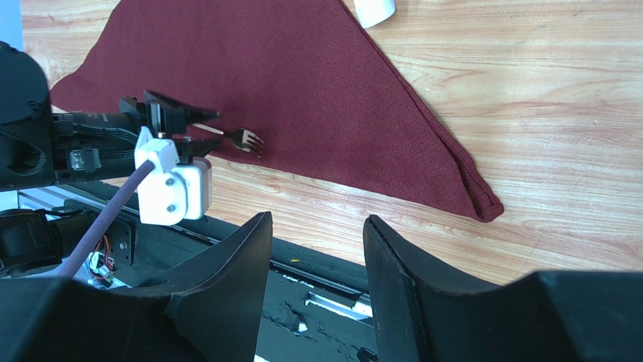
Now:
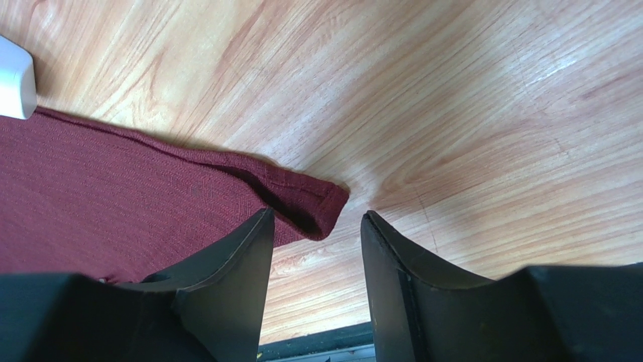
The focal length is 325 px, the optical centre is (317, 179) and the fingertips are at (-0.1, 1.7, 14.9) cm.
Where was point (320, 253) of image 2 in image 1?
[446, 229]
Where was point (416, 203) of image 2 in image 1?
[533, 243]
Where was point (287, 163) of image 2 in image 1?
[483, 173]
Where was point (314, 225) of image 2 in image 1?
[480, 213]
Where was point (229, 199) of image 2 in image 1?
[434, 164]
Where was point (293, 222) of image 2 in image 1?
[473, 203]
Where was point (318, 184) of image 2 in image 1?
[494, 196]
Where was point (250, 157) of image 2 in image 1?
[468, 154]
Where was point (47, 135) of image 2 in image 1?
[343, 37]
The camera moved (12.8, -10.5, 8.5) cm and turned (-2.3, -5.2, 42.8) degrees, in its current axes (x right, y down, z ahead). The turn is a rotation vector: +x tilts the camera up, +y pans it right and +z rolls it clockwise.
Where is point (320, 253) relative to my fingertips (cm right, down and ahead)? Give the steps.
Match in image 1: (446, 229)
Lens distortion: small
With the camera's turn undone = (446, 229) rotated by (2.3, 5.2, -42.8) degrees = (474, 103)
Parallax in x = 474 - 320 = 154 px
Pixels from centre = 474 - 317 = 157 px
Depth = (focal length * move right - pixels from centre * move ahead) / parallax = (325 * 12.8 - 157 * 8.5) / 154 = (4160 - 1334.5) / 154 = 2825.5 / 154 = 18.3 cm
Right of the camera = (x - centre x) * depth / focal length = (320 - 317) * 18.3 / 325 = 0.2 cm
Down from the camera = (y - centre y) * depth / focal length = (253 - 179) * 18.3 / 325 = 4.2 cm
Offset = (right, down, depth) - fingertips = (0.2, 4.2, 18.3) - (-0.1, 1.7, 14.9) = (0.3, 2.5, 3.4) cm
Would the fingertips close on that exact spot? no
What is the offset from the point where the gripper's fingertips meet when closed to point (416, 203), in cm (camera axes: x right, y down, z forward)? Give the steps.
Match in image 1: (533, 243)
Lens distortion: small
With the camera's turn undone = (533, 243) rotated by (2.3, 5.2, -42.8) degrees = (557, 49)
Parallax in y = 49 - 203 = -154 px
Pixels from centre = 49 - 179 = -130 px
Depth = (focal length * move down - pixels from centre * move ahead) / parallax = (325 * (-10.5) - (-130) * 8.5) / (-154) = (-3412.5 - (-1105)) / (-154) = -2307.5 / (-154) = 15.0 cm
Right of the camera = (x - centre x) * depth / focal length = (416 - 317) * 15.0 / 325 = 4.6 cm
Down from the camera = (y - centre y) * depth / focal length = (203 - 179) * 15.0 / 325 = 1.1 cm
Offset = (right, down, depth) - fingertips = (4.6, 1.1, 15.0) - (-0.1, 1.7, 14.9) = (4.7, -0.6, 0.1) cm
Would the fingertips close on that exact spot? maybe
